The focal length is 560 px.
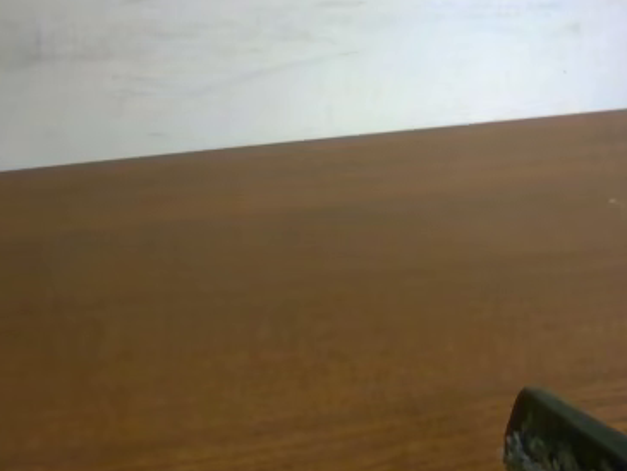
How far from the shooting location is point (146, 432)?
298mm

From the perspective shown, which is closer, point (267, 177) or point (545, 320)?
point (545, 320)

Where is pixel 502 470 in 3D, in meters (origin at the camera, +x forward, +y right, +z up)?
(0.283, 0.090, -0.113)

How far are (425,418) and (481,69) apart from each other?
0.440 m

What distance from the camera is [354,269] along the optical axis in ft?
1.391

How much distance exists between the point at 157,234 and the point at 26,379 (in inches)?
6.76

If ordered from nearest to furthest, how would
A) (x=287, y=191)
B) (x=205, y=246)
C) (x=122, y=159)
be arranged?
(x=205, y=246)
(x=287, y=191)
(x=122, y=159)

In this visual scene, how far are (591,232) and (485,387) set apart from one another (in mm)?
200

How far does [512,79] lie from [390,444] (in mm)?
478

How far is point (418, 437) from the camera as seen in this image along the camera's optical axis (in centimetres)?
29.8

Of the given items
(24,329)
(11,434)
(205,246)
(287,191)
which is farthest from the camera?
(287,191)

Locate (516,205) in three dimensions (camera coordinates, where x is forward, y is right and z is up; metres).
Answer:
(0.499, 0.172, 0.026)

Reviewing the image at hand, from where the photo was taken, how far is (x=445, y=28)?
1.949 ft

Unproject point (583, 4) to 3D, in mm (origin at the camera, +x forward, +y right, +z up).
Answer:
(606, 280, 242)

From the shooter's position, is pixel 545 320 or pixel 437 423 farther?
pixel 545 320

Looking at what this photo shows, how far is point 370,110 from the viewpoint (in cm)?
62.8

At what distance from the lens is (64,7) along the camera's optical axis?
0.514 metres

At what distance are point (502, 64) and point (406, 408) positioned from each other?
447mm

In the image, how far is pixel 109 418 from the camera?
305 millimetres

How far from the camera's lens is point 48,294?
400mm

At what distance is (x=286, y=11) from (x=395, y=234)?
261mm

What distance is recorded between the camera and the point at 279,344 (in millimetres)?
356

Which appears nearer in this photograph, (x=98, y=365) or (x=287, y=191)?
(x=98, y=365)
